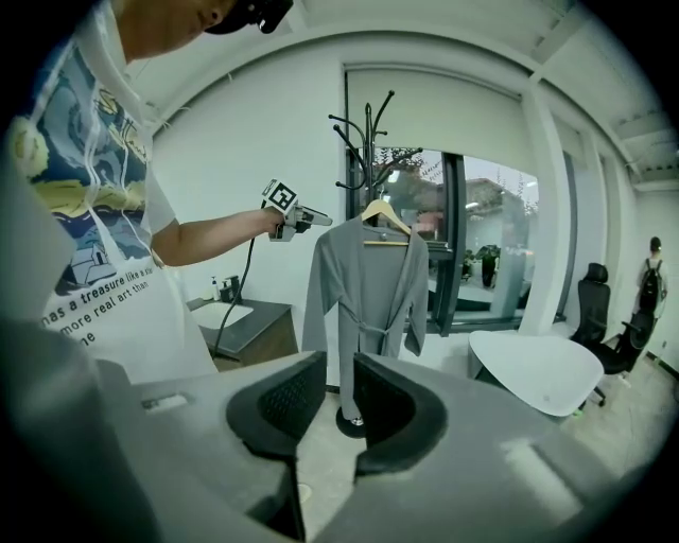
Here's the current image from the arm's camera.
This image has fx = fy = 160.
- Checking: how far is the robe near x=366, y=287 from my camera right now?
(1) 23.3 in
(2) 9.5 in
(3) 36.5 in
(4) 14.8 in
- (1)
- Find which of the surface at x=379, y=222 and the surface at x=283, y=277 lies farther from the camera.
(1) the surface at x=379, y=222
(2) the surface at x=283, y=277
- (2)
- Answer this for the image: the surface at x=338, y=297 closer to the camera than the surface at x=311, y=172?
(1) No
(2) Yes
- (2)
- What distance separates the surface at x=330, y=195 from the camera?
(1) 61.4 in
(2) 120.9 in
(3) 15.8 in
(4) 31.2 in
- (4)
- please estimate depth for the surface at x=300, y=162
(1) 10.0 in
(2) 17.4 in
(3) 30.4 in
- (3)
